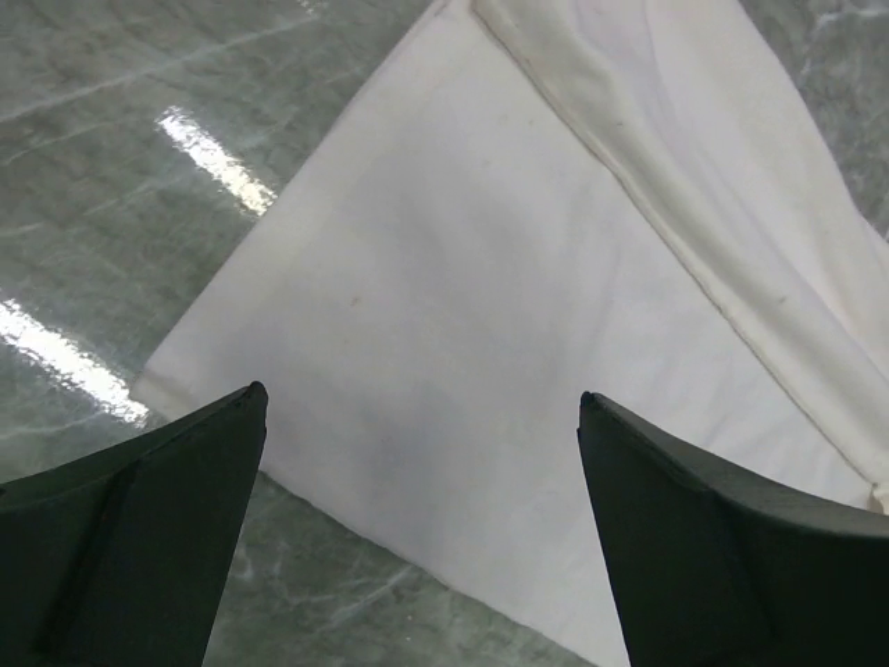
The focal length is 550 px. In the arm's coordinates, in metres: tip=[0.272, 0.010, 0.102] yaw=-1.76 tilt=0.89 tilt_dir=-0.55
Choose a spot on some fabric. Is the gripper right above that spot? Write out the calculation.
Fabric: pixel (454, 274)
Where the gripper would land: (343, 362)
Offset right in the picture ≈ 0.051 m
Offset up in the picture ≈ 0.039 m
Picture right, in the arm's axes = (cos(yaw), sin(yaw)) = (cos(-1.76), sin(-1.76)) = (-0.188, -0.982)
Picture up, in the arm's axes = (-sin(yaw), cos(yaw)) = (0.982, -0.188)
Move = offset right · picture right + offset up · picture up = 0.051 · (-0.188, -0.982) + 0.039 · (0.982, -0.188) = (0.029, -0.057) m
Target = tip + move = (0.272, 0.010) + (0.029, -0.057) = (0.301, -0.047) m
Distance to move = √(0.029² + (-0.057)²) = 0.064 m
Lined up (within 0.02 m)? 0.064 ≥ 0.02, so no
